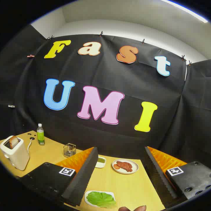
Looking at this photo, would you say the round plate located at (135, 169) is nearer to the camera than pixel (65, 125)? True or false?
true
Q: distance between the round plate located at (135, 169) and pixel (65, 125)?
710 mm
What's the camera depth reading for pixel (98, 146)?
788 mm
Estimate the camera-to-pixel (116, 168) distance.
530 mm
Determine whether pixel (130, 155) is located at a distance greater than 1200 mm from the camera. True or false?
false
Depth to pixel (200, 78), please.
579 mm
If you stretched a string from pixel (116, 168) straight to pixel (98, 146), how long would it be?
300 mm
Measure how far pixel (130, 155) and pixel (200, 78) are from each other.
1165 mm
